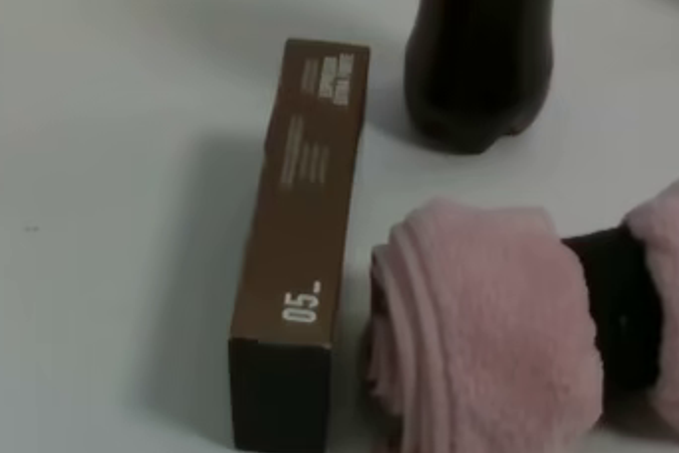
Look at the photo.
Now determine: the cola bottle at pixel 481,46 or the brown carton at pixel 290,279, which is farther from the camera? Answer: the cola bottle
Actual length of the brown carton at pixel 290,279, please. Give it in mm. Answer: ~157 mm
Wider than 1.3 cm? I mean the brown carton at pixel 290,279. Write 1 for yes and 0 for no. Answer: 1
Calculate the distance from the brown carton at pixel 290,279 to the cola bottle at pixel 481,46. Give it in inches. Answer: ~5.7 in
